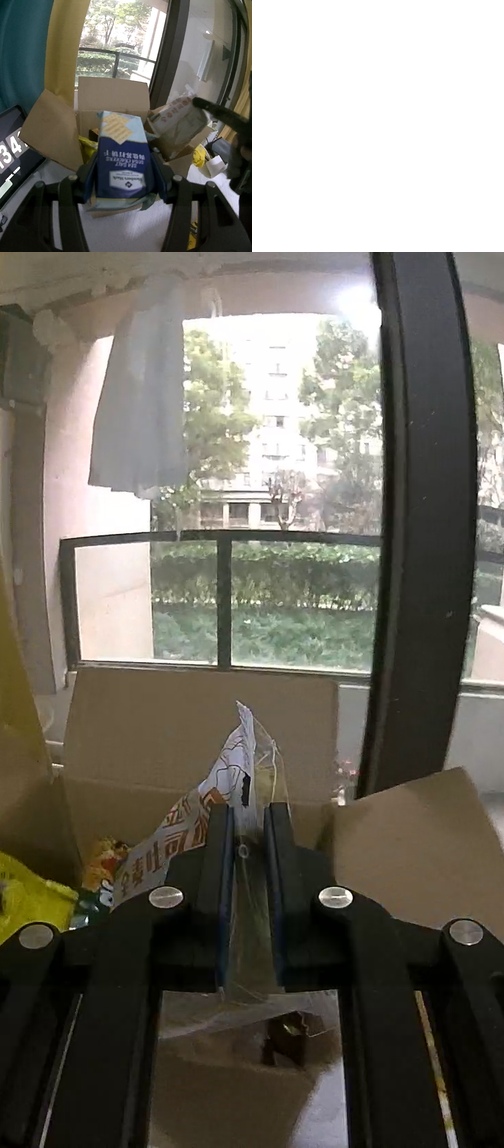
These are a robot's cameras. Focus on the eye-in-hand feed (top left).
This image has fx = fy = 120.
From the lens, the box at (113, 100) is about 38.0 centimeters away.
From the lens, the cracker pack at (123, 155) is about 9.8 centimeters away.
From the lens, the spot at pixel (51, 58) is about 19.5 centimeters away.
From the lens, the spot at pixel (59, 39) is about 17.1 centimeters away.
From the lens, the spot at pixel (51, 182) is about 23.6 centimeters away.
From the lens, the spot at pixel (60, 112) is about 23.4 centimeters away.
